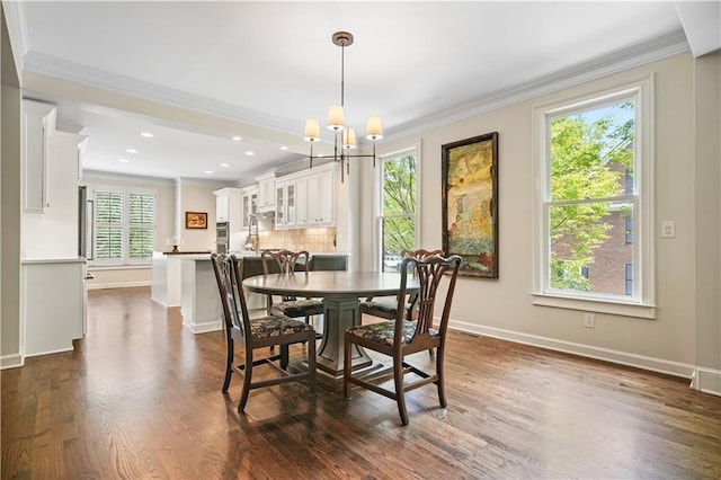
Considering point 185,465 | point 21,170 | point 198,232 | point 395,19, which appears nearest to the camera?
point 185,465

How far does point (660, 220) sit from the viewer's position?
3.00 meters

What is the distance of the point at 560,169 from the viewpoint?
365 centimetres

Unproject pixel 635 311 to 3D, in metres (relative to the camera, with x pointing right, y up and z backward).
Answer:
(2.29, -0.59, -3.10)

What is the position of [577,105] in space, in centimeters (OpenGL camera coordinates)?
(205, 127, -351)

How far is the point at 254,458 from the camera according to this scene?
178cm

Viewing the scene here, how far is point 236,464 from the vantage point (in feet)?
5.64

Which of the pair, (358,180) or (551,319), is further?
(358,180)

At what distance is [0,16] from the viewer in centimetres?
212

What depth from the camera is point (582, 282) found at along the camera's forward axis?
3.52 m

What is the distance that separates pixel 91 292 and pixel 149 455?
23.7ft

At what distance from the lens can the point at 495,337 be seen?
4051mm

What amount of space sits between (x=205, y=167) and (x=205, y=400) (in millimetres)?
6153

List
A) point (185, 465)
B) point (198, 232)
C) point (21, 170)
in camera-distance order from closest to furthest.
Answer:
point (185, 465) → point (21, 170) → point (198, 232)

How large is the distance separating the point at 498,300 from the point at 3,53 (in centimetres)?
468

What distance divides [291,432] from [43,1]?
3.19 metres

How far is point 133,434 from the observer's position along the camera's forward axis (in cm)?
198

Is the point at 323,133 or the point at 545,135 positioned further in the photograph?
the point at 323,133

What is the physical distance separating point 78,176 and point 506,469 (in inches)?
224

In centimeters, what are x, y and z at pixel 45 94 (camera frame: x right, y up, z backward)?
(-281, 130, -332)

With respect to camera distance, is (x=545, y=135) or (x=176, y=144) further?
(x=176, y=144)

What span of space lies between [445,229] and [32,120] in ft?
14.3

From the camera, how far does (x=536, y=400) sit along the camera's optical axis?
2443 millimetres
